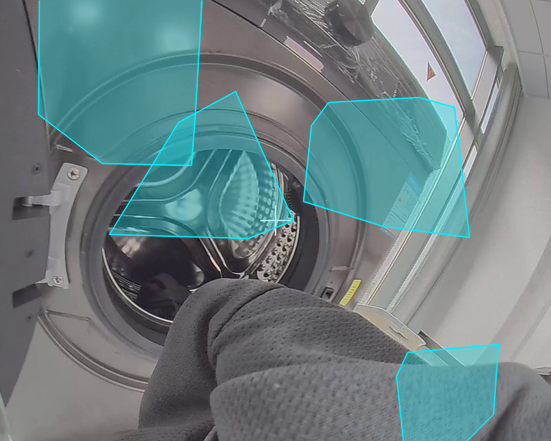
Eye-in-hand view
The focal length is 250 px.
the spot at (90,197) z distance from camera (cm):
20
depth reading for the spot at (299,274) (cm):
39
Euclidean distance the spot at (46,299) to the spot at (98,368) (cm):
12
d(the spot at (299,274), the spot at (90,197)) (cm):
31
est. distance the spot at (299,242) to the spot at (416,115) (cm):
27
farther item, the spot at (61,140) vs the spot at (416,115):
spot at (416,115)
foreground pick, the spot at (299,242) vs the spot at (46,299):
spot at (46,299)
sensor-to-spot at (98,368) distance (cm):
24
